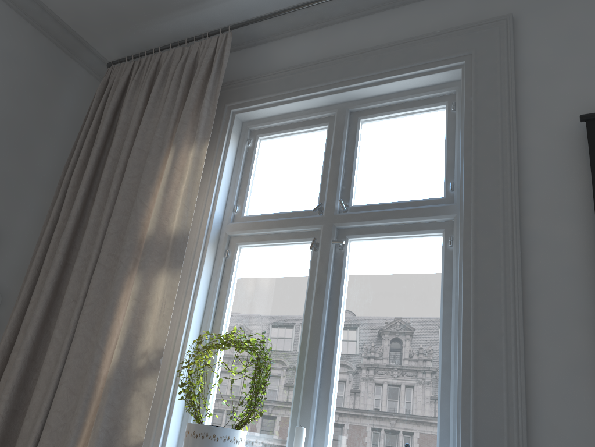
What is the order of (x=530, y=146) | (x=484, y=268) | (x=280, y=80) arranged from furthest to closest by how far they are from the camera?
1. (x=280, y=80)
2. (x=530, y=146)
3. (x=484, y=268)

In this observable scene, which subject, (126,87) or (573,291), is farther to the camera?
(126,87)

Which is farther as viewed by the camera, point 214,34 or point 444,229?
point 214,34

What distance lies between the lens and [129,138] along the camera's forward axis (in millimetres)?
2347

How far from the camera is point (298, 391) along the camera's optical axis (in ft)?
6.09

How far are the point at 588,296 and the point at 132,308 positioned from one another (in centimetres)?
150

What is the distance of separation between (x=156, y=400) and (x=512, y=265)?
1379 millimetres

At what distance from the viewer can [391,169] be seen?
208 centimetres

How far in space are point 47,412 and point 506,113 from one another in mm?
1949

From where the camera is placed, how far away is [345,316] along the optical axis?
1917 millimetres

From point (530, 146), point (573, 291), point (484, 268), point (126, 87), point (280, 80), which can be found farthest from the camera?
point (126, 87)

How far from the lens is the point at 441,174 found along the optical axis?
197 cm

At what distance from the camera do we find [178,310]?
2106 mm

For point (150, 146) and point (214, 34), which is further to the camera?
point (214, 34)

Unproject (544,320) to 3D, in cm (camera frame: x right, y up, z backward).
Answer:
(72, -25, -149)

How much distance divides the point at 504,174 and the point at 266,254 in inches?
39.2

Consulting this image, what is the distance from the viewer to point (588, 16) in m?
1.82

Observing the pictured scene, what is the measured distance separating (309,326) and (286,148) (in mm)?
881

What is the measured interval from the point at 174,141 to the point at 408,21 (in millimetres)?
1116

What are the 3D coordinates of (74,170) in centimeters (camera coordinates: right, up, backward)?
(-105, 30, -243)

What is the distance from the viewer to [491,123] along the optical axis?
1800 mm

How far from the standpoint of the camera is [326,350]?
187 cm

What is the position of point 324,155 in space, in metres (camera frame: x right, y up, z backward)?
(0.12, 0.34, -2.24)
